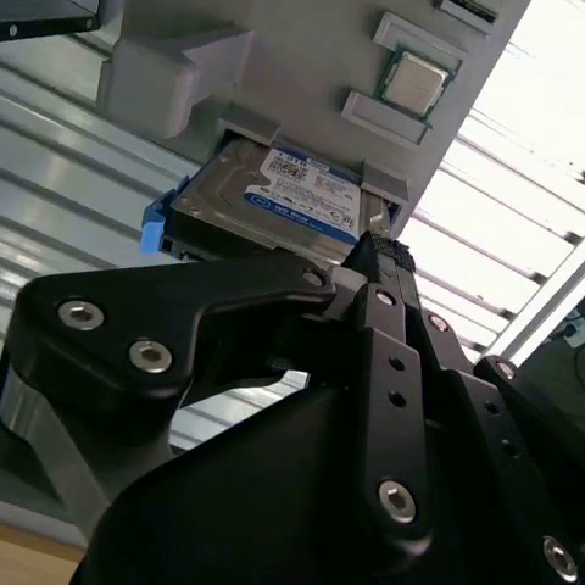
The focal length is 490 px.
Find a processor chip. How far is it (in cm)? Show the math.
Pixel: (414, 85)
Edge pixels: (389, 72), (439, 97)
Apparent size = sqrt((439 - 389)^2 + (97 - 72)^2) = 56 px
True size ≈ 3.4 cm
Depth = focal length * true size / apparent size = 490 * 3.4 / 56 = 29.8 cm
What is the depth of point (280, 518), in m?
0.065
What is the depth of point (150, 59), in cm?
17.4
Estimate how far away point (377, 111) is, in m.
0.304
